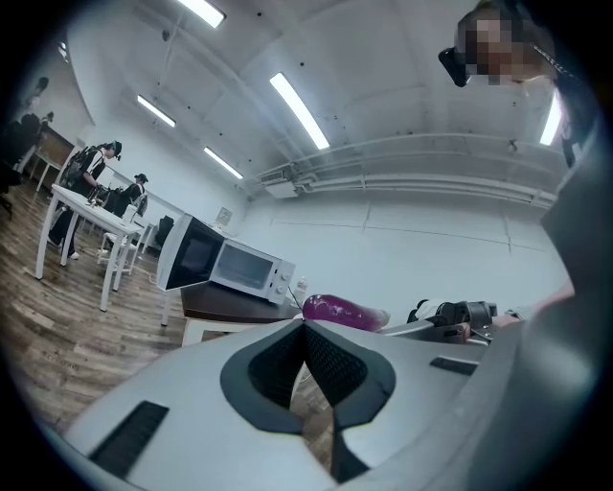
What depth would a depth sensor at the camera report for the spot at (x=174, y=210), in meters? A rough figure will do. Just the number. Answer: 3.2
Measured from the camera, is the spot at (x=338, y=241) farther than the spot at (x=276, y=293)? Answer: Yes.
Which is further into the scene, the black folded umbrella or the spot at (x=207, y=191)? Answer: No black folded umbrella in this image.
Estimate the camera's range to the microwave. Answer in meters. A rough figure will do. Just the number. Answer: 0.7
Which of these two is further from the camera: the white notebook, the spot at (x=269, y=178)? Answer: Not in view.
